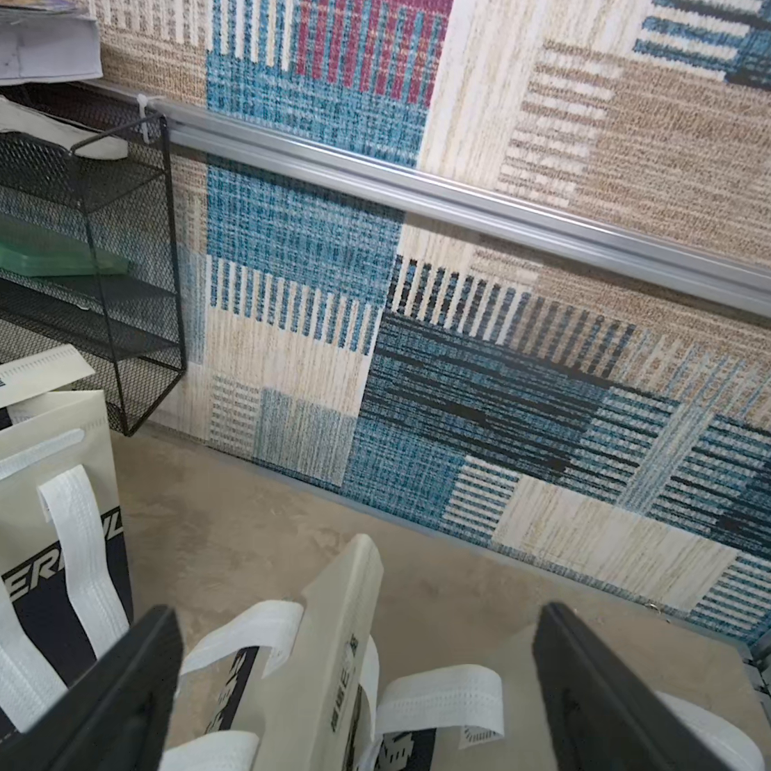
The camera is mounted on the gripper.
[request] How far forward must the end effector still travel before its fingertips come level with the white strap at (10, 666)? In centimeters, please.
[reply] Approximately 9.0 cm
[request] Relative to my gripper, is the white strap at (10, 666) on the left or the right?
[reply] Left
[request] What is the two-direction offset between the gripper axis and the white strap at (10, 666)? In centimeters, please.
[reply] Left by 18.2 cm, down by 14.9 cm
